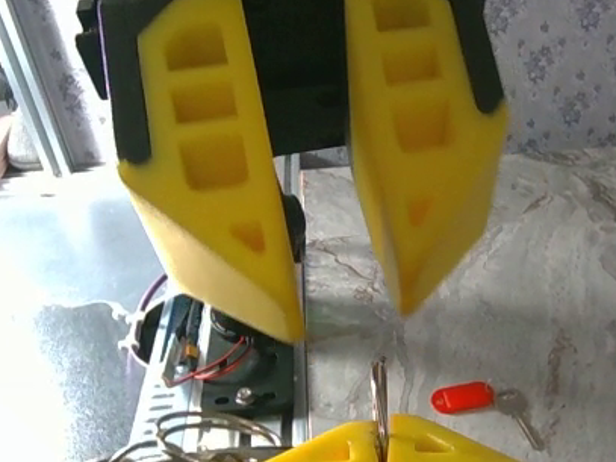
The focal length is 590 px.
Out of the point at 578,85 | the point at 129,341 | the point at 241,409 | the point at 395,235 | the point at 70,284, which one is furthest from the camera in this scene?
the point at 578,85

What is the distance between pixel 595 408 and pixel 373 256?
9.82 inches

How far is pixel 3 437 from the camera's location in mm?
461

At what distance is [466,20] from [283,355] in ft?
1.333

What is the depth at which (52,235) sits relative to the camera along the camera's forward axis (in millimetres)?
666

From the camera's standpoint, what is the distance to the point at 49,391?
49.2cm

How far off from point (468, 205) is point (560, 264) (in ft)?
1.648

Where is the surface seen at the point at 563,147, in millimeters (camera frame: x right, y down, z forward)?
(358, -117, 793)

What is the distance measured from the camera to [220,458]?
418mm

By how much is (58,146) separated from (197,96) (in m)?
0.703

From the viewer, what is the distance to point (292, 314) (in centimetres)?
9.7

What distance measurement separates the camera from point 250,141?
0.339 feet

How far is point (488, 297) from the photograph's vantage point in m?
0.526

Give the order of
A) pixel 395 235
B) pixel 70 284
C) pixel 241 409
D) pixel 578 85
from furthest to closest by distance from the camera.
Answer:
pixel 578 85, pixel 70 284, pixel 241 409, pixel 395 235

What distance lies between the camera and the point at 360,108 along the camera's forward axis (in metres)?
0.109

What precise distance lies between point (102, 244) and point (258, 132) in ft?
1.901

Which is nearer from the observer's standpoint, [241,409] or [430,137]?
[430,137]

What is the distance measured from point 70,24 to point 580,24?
23.60 inches

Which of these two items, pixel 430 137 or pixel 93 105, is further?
pixel 93 105

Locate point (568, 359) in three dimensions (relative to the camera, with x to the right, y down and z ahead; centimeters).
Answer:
(21.0, 10.5, 45.8)

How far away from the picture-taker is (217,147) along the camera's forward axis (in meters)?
0.105

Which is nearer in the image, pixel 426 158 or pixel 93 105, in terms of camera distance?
pixel 426 158

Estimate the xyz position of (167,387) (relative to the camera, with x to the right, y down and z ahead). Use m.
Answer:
(-0.109, 0.122, 0.477)
